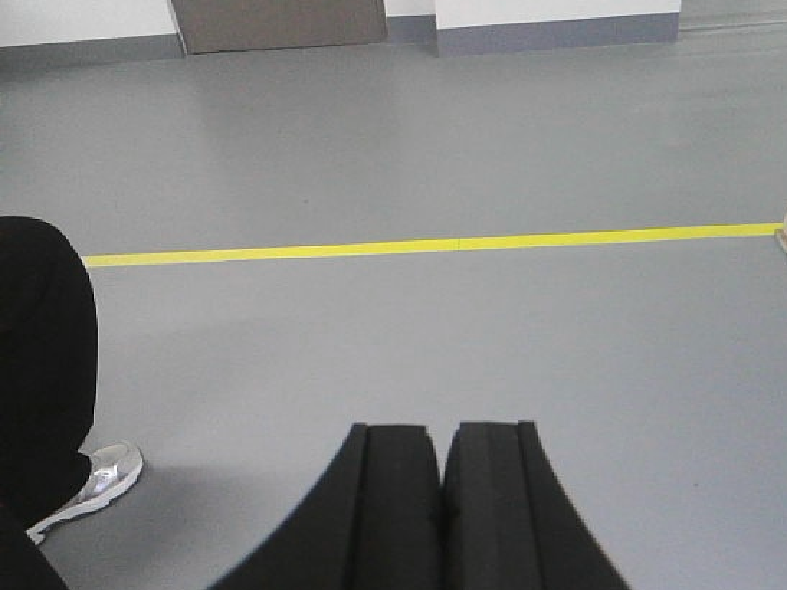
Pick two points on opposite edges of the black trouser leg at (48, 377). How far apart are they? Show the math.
Real size ≈ 44.6 cm
Opposite edges: (48, 226), (48, 513)
Size in the image = 513 - 226 = 287 px
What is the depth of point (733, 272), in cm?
156.6
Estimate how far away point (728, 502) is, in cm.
109.5
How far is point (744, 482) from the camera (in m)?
1.123
